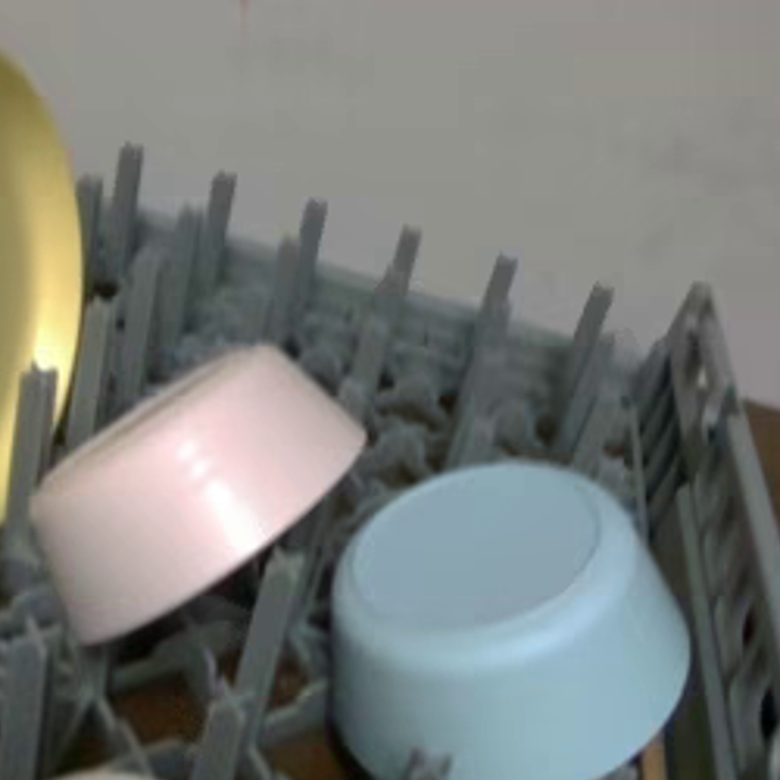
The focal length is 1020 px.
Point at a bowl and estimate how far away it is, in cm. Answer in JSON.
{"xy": [510, 628], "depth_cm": 28.8}
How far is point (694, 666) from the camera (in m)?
0.378
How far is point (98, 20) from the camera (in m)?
0.648
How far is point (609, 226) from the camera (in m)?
0.641
